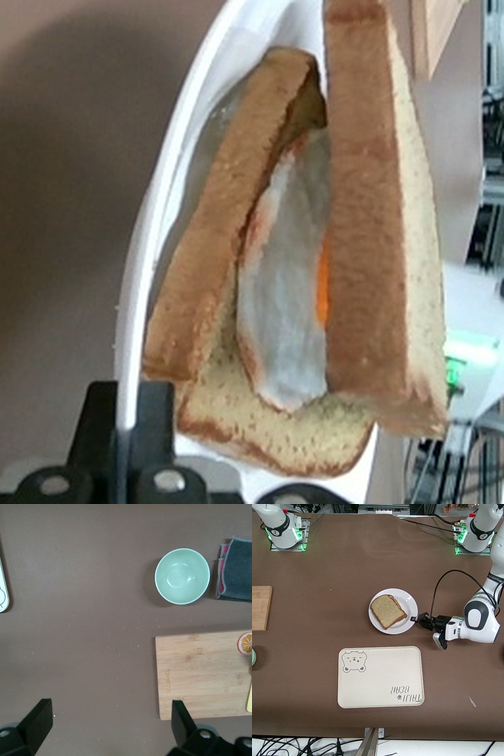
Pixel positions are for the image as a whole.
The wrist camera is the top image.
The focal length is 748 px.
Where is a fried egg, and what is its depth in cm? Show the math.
Location: (279, 291)
Edge pixels: (281, 408), (284, 155)
Span in pixels = sqrt((284 - 281)^2 + (408 - 155)^2) = 253 px
Physical span: about 7.0 cm
Depth = focal length * physical span / span in pixels = 748 * 7.0 / 253 = 20.7 cm
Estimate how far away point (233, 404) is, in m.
0.20
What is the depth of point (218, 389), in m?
0.19
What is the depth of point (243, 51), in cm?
21.8
